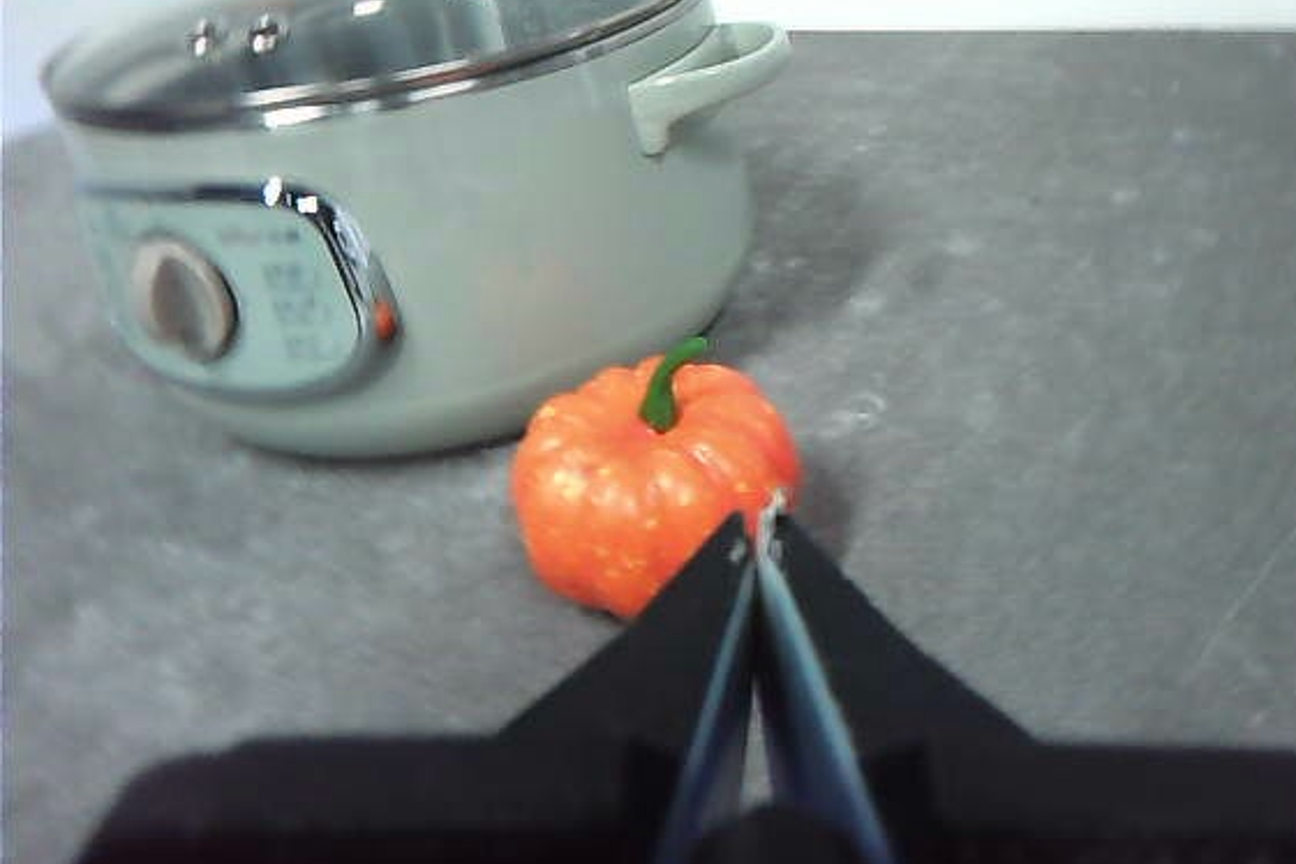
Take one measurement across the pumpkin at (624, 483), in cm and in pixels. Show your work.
Real size ≈ 8.1 cm
Opposite edges: (527, 554), (759, 387)
Size in pixels = √((759 − 527)² + (554 − 387)²) = 286 px
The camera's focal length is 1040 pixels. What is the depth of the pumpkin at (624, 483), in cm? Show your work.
Distance = focal length × real size / size in pixels = 1040 × 8.1 / 286 = 29.5 cm
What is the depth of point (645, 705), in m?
0.08
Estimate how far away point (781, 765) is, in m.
0.11
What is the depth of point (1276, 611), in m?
0.28
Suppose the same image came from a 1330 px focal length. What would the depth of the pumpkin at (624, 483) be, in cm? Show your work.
Distance = focal length × real size / size in pixels = 1330 × 8.1 / 286 = 37.7 cm
